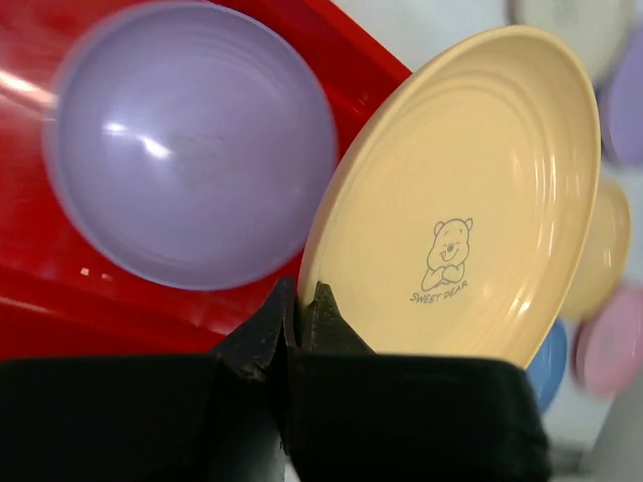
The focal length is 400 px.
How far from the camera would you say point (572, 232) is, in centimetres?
22.0 centimetres

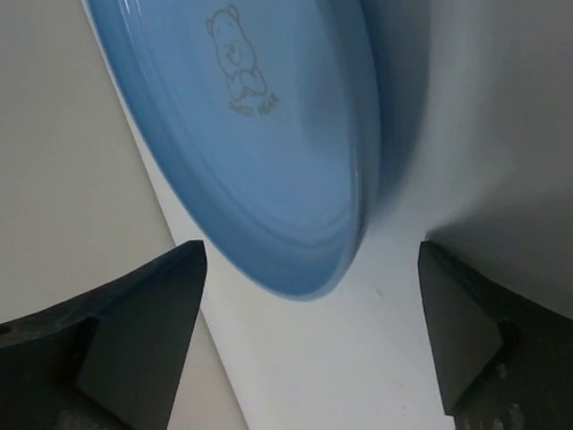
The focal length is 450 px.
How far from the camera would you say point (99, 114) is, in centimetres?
41.2 centimetres

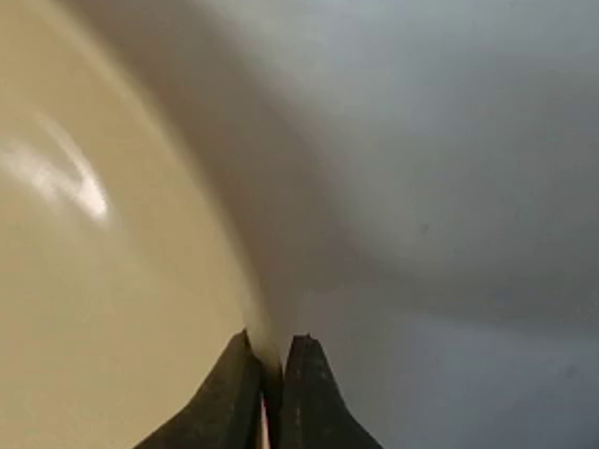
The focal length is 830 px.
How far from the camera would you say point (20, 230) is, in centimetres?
16.6 centimetres

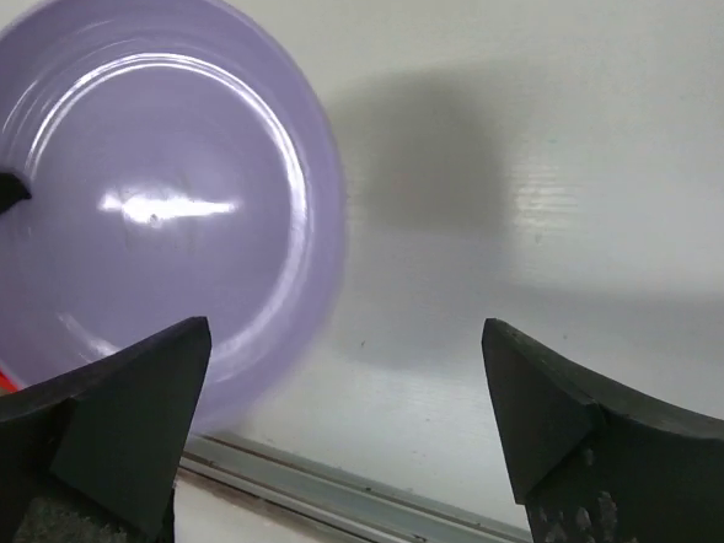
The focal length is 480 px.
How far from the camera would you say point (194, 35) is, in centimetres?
21.1 centimetres

